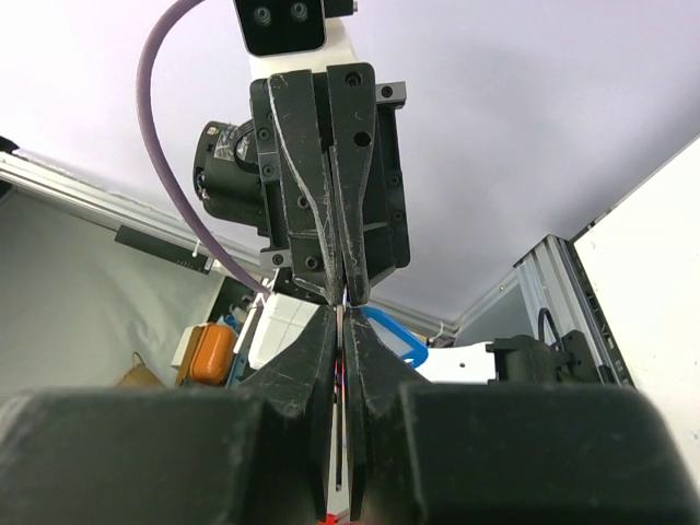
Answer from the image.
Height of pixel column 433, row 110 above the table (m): 0.298
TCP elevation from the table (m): 0.437
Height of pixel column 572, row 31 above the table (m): 0.211
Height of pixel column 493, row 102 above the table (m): 0.236
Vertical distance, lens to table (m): 0.480
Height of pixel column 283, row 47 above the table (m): 0.492
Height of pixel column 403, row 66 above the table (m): 0.364
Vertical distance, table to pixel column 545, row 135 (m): 0.144
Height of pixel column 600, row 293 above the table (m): 0.000
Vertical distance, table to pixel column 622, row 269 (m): 0.000
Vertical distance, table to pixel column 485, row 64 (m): 0.276
